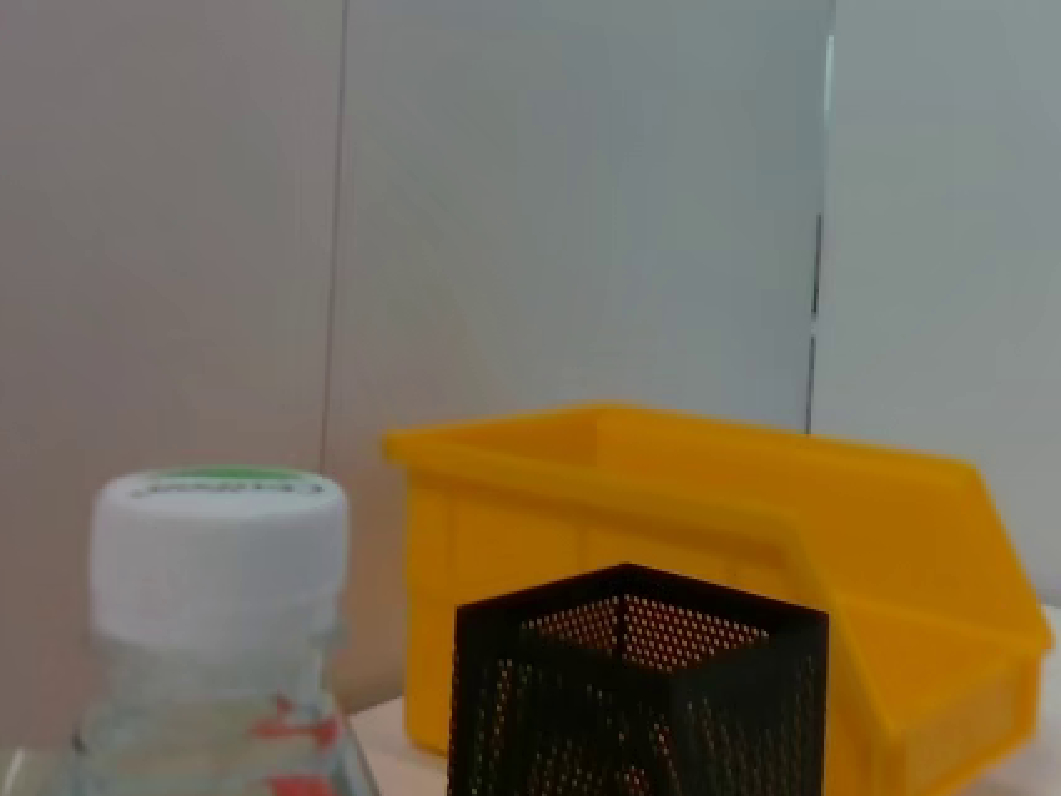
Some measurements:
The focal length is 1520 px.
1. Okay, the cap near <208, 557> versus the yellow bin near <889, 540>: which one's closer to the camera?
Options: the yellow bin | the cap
the cap
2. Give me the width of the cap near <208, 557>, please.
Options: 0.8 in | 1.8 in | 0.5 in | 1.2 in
1.2 in
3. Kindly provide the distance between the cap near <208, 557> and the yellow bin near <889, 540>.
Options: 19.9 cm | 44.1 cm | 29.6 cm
44.1 cm
